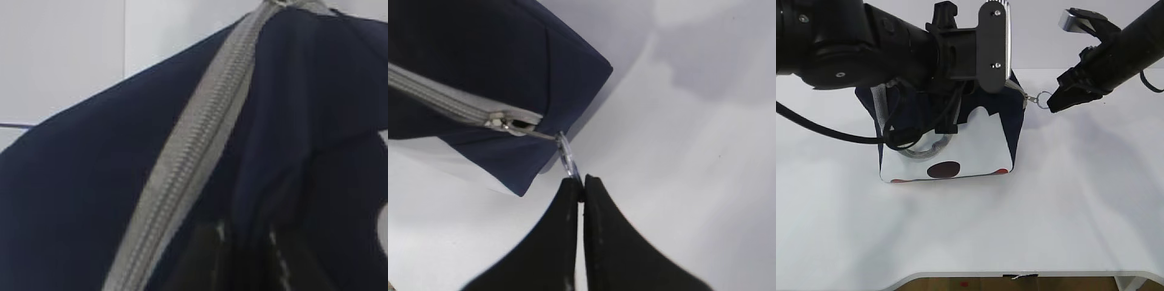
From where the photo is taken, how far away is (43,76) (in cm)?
52.9

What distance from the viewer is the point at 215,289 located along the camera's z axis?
3.69 inches

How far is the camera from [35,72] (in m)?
0.53

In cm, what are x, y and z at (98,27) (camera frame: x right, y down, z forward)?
(-8.4, -10.5, 56.3)

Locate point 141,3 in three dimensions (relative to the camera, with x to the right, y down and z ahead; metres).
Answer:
(-0.047, -0.128, 0.565)

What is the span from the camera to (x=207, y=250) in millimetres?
105

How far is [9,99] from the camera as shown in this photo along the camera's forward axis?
0.51m

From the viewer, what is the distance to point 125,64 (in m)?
0.58

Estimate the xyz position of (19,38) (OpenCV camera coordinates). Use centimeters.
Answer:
(-14.0, -8.7, 51.9)

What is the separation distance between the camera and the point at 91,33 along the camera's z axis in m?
0.56

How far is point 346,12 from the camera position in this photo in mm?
373

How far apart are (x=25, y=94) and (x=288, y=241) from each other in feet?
1.45

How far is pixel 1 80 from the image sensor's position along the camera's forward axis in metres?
0.51
